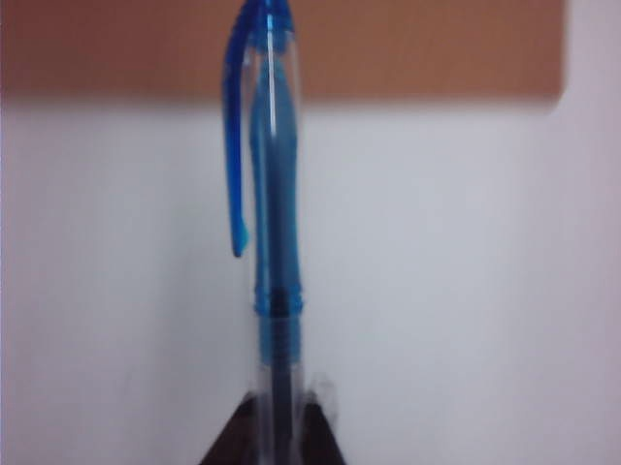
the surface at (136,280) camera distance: 19.1 centimeters.
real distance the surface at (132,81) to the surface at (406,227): 13.7 centimeters.
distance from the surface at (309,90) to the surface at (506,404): 18.3 centimeters.
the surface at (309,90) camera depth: 20.0 centimeters.
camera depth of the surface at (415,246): 21.4 centimeters.
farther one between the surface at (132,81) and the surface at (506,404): The surface at (506,404).
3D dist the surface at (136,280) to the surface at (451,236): 14.8 centimeters.
